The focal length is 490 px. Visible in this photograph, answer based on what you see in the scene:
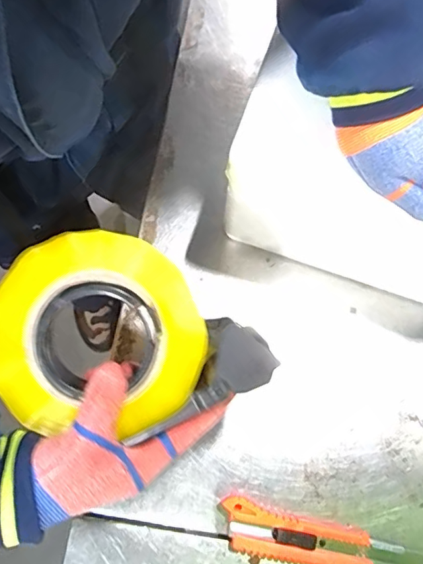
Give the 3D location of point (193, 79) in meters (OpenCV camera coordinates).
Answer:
(-0.020, -0.217, 0.531)

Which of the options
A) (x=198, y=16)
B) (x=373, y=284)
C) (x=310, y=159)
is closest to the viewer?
(x=310, y=159)

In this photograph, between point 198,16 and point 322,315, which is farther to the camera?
point 198,16

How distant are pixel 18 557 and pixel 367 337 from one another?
37.29 inches

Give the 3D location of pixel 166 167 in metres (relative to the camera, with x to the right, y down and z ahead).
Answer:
(-0.045, -0.115, 0.494)

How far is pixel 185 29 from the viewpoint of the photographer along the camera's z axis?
0.54 m

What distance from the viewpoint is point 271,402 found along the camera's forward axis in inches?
17.16

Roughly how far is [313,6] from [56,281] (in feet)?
0.74

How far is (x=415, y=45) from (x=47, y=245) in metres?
0.25

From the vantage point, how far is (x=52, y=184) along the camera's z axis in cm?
47.1

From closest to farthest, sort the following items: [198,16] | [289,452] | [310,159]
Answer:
[310,159] → [289,452] → [198,16]

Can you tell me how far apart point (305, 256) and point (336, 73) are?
18.0 cm

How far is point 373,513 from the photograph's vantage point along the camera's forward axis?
1.322 feet

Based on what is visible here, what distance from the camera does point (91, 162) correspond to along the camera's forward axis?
493 mm

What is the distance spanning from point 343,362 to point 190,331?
0.19m

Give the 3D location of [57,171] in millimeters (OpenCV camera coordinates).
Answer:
(-143, -103, 461)

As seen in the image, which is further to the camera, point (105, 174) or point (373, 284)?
point (105, 174)

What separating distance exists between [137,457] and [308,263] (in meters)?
0.24

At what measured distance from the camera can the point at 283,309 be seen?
0.46 meters

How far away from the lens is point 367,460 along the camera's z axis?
41.6 cm

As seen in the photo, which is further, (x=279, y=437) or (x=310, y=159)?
(x=279, y=437)

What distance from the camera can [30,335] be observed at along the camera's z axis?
11.99 inches

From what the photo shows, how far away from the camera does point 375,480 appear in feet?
1.35
